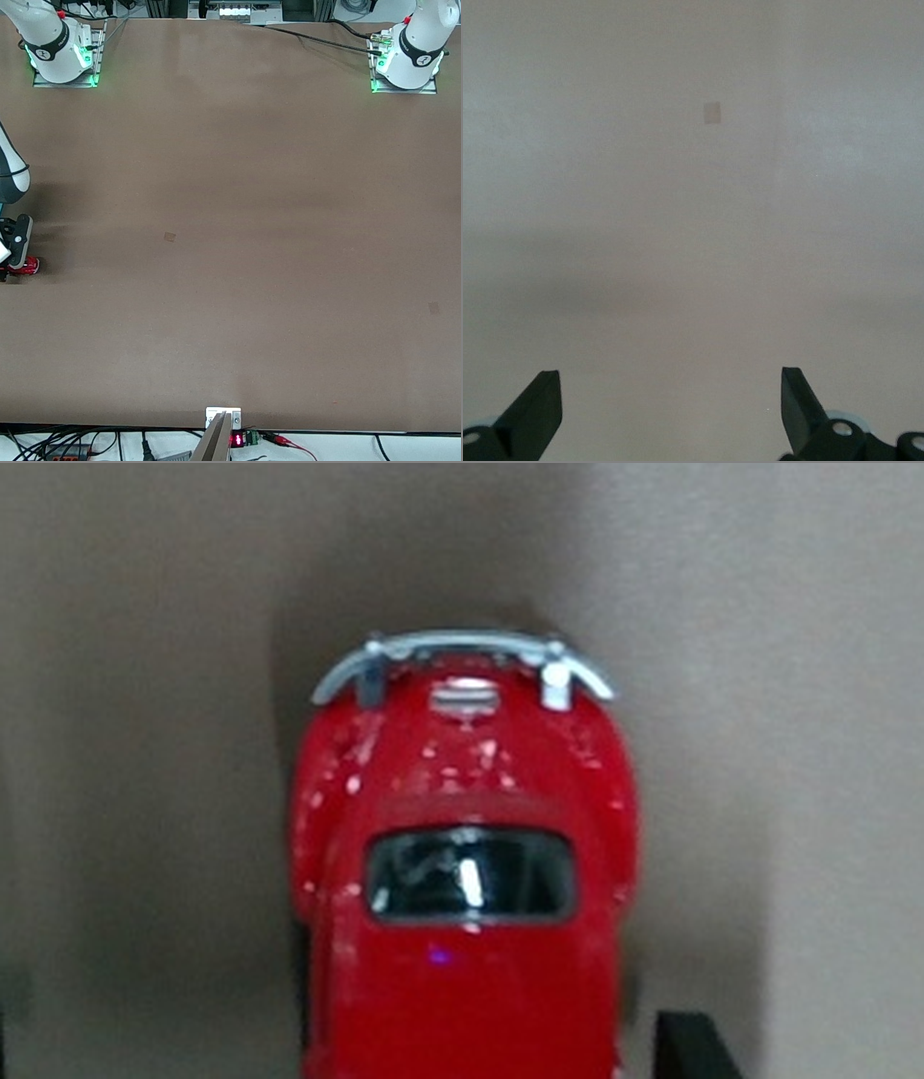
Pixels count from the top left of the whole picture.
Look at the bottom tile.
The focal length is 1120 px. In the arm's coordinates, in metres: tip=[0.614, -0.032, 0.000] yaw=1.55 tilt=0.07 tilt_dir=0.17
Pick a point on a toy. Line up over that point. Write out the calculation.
Toy: pixel (459, 1005)
Going straight down, the gripper lands at: (339, 1039)
Offset right in the picture ≈ 0.015 m
Offset up in the picture ≈ 0.024 m
Picture right, in the arm's axes = (cos(yaw), sin(yaw)) = (cos(1.55), sin(1.55)) = (0.021, 1.000)
Picture up, in the arm's axes = (-sin(yaw), cos(yaw)) = (-1.000, 0.021)
Move = offset right · picture right + offset up · picture up = 0.015 · (0.021, 1.000) + 0.024 · (-1.000, 0.021) = (-0.024, 0.016) m
Target = tip + move = (0.614, -0.032) + (-0.024, 0.016) = (0.590, -0.016) m
Distance to move = √((-0.024)² + 0.016²) = 0.029 m
Lined up before the move (within 0.02 m)? 0.029 ≥ 0.02, so no
